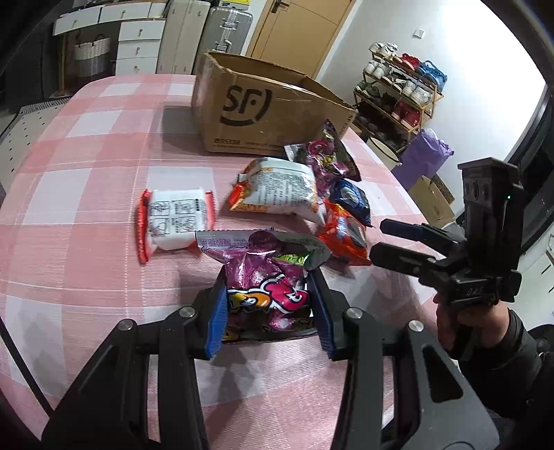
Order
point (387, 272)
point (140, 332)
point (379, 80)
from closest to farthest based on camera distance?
1. point (140, 332)
2. point (387, 272)
3. point (379, 80)

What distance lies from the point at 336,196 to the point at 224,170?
15.0cm

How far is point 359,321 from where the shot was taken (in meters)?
0.072

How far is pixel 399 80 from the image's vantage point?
1.485m

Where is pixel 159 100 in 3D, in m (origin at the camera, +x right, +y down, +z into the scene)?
(-0.227, -0.250, 0.344)

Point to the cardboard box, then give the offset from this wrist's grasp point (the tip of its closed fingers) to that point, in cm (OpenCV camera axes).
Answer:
(266, 114), offset (-0.4, -17.7, 12.7)

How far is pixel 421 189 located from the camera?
147.5 cm

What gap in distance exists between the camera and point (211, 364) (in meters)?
0.129

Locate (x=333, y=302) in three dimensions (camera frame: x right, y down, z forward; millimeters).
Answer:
(28, 35, 89)

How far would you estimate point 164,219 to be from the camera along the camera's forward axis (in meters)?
0.161

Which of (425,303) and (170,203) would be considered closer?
(170,203)

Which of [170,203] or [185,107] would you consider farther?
[185,107]

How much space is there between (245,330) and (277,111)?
0.256 metres

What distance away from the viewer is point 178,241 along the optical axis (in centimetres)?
16.3

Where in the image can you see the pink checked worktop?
[86, 215]

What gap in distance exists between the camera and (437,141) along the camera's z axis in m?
1.340

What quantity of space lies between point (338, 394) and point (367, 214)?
218 millimetres

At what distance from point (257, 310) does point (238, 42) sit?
2.043 metres

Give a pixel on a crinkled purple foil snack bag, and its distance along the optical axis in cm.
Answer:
[266,277], 11.3 cm

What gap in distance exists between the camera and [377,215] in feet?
1.100
